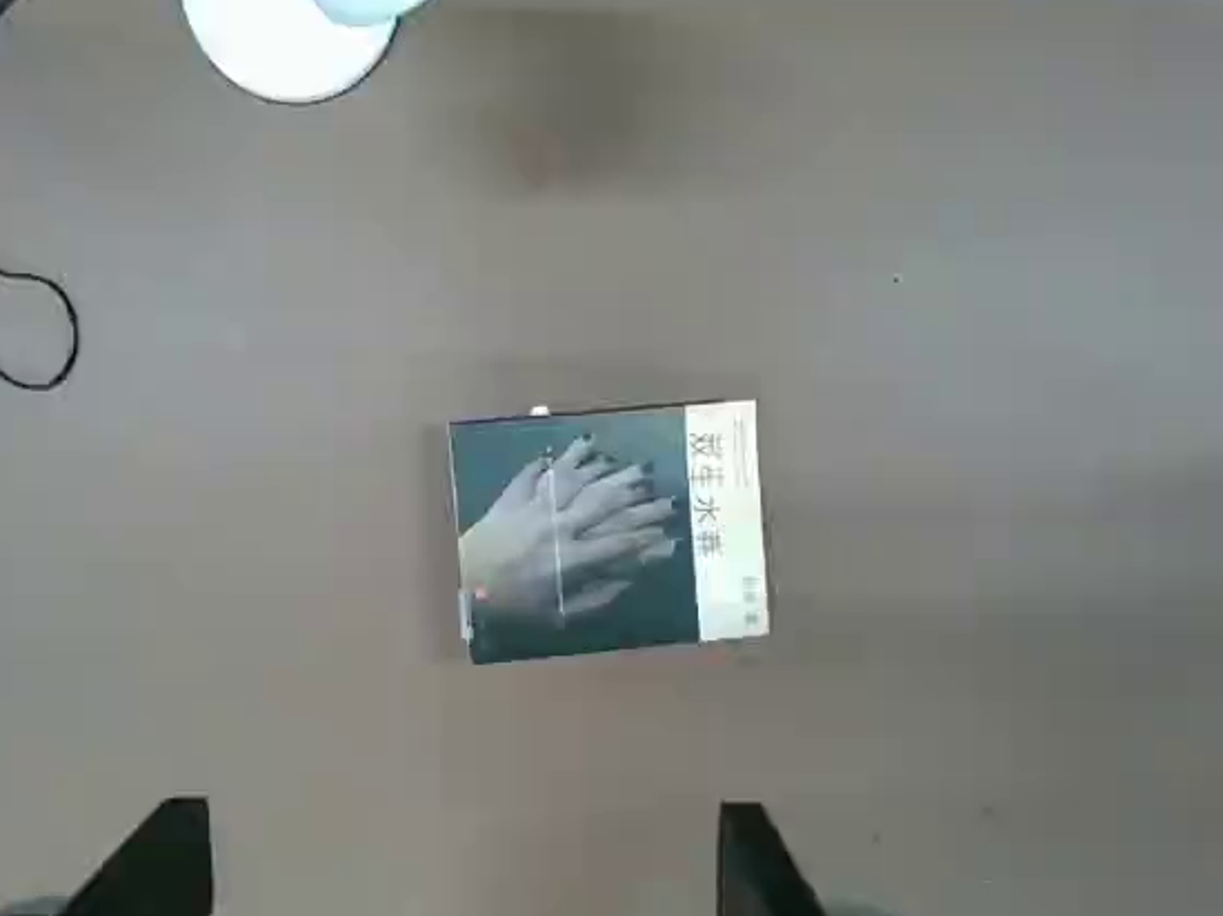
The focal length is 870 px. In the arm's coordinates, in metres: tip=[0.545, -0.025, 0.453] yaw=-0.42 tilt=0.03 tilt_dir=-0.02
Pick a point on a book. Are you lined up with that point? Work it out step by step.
Book: pixel (608, 523)
Where the gripper would land: (495, 538)
Gap right in the picture ≈ 0.076 m
Gap up in the picture ≈ 0.009 m
Picture right, in the arm's axes = (cos(yaw), sin(yaw)) = (cos(-0.42), sin(-0.42)) = (0.913, -0.408)
Picture up, in the arm's axes = (-sin(yaw), cos(yaw)) = (0.408, 0.913)
Move = gap right × picture right + gap up × picture up = 0.076 × (0.913, -0.408) + 0.009 × (0.408, 0.913) = (0.073, -0.023) m
Target = tip + move = (0.545, -0.025) + (0.073, -0.023) = (0.618, -0.048) m
Distance to move = √(0.073² + (-0.023)²) = 0.077 m
Lined up (within 0.02 m)? 0.077 ≥ 0.02, so no
